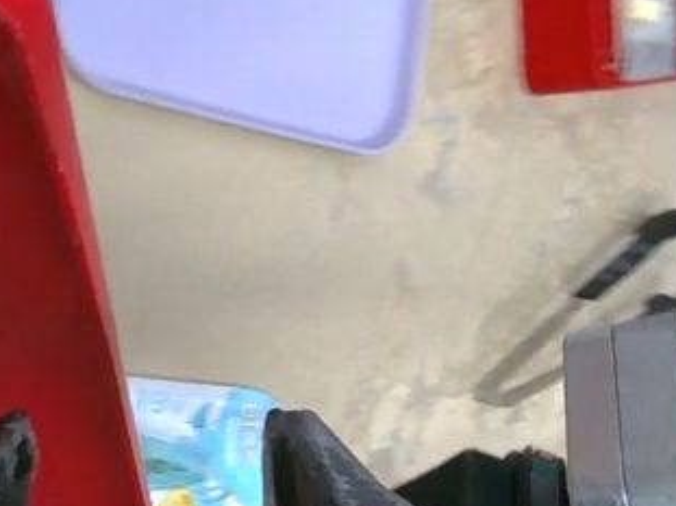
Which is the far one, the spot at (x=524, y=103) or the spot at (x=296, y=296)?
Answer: Ranking the spot at (x=524, y=103) and the spot at (x=296, y=296) by depth, the farther comes out as the spot at (x=524, y=103).
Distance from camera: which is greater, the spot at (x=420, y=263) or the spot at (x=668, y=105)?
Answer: Ranking the spot at (x=420, y=263) and the spot at (x=668, y=105) by depth, the farther comes out as the spot at (x=668, y=105).
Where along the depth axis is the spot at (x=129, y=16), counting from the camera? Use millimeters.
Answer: From the viewpoint of this photo, the spot at (x=129, y=16) is 412 millimetres away.
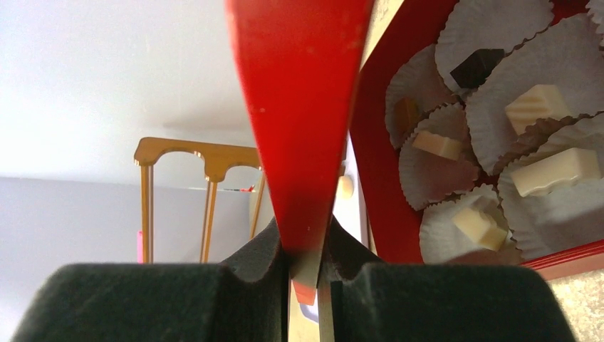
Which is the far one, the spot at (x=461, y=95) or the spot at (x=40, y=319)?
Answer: Ranking the spot at (x=461, y=95) and the spot at (x=40, y=319) by depth, the farther comes out as the spot at (x=461, y=95).
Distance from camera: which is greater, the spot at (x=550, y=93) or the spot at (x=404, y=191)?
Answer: Ranking the spot at (x=550, y=93) and the spot at (x=404, y=191) by depth, the farther comes out as the spot at (x=404, y=191).
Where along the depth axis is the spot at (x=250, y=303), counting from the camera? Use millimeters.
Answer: From the viewpoint of this photo, the spot at (x=250, y=303) is 43 millimetres away.
